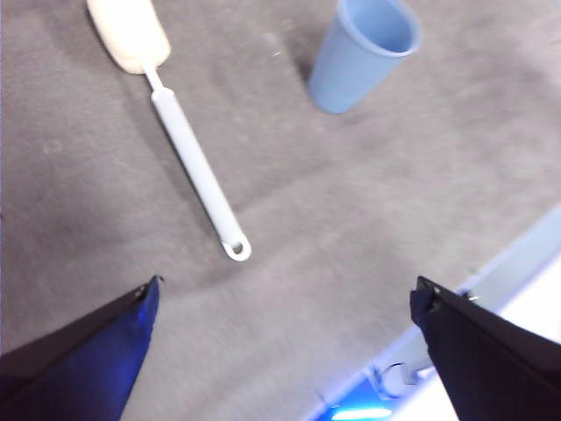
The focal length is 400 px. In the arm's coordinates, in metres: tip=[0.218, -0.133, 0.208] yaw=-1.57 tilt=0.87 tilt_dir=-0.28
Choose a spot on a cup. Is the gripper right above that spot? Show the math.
Cup: pixel (357, 65)
Going straight down, the gripper lands at: (205, 359)
Gap right in the image ≈ 0.105 m
Gap up in the image ≈ 0.248 m
Image right, in the arm's axes = (cos(yaw), sin(yaw)) = (cos(-1.57), sin(-1.57)) = (0.001, -1.000)
Image up, in the arm's axes = (-sin(yaw), cos(yaw)) = (1.000, 0.001)
Move = gap right · image right + gap up · image up = 0.105 · (0.001, -1.000) + 0.248 · (1.000, 0.001) = (0.248, -0.105) m
Target = tip + move = (0.218, -0.133) + (0.248, -0.105) = (0.466, -0.238) m
Length of the move = √(0.248² + (-0.105)²) = 0.269 m
Lined up (within 0.02 m)? 0.269 ≥ 0.02, so no
